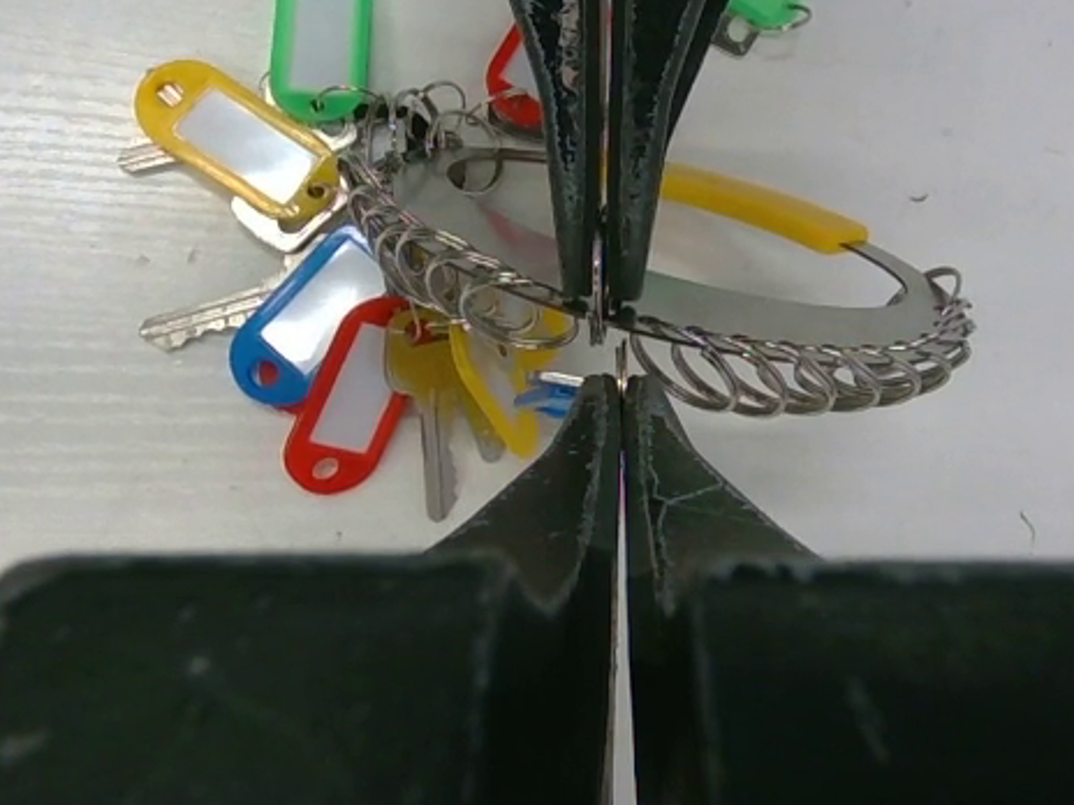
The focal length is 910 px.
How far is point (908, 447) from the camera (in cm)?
26.3
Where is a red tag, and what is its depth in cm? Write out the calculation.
Position in the image: (341, 436)
Opposite edges: (314, 375), (398, 415)
Apparent size = √((398 - 314)² + (415 - 375)²) = 93 px
Physical size ≈ 2.1 cm
Depth = focal length × physical size / apparent size = 910 × 2.1 / 93 = 20.5 cm
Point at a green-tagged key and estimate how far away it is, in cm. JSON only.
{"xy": [767, 3], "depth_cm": 26.1}
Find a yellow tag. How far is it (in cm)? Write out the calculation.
Position in the image: (197, 112)
Opposite edges: (144, 81), (332, 199)
Apparent size = √((332 - 144)² + (199 - 81)²) = 222 px
Physical size ≈ 5.0 cm
Depth = focal length × physical size / apparent size = 910 × 5.0 / 222 = 20.5 cm
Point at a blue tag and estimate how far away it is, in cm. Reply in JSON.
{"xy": [278, 350], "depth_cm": 20.3}
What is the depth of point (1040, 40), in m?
0.30
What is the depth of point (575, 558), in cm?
7.6
